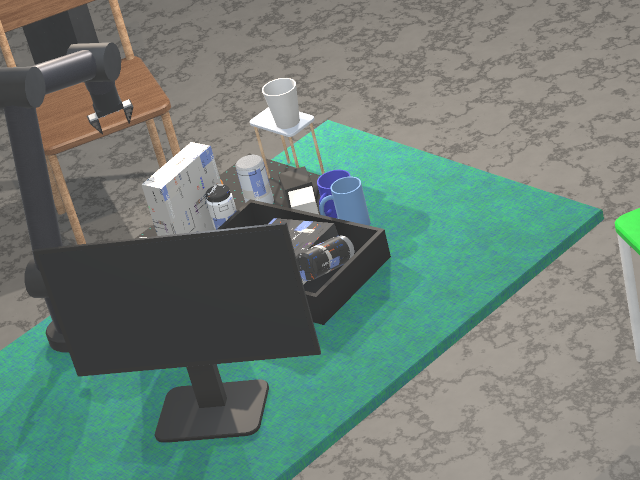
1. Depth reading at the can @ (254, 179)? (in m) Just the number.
4.43
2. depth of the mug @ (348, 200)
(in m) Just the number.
4.27
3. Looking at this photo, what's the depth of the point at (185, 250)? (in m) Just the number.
3.65
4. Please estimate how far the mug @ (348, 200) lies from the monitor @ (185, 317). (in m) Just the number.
0.66
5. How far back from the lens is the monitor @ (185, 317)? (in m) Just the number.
3.74
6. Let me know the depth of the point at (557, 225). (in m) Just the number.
4.17
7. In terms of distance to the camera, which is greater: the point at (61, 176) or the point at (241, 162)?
point at (61, 176)
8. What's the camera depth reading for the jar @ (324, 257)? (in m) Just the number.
4.09
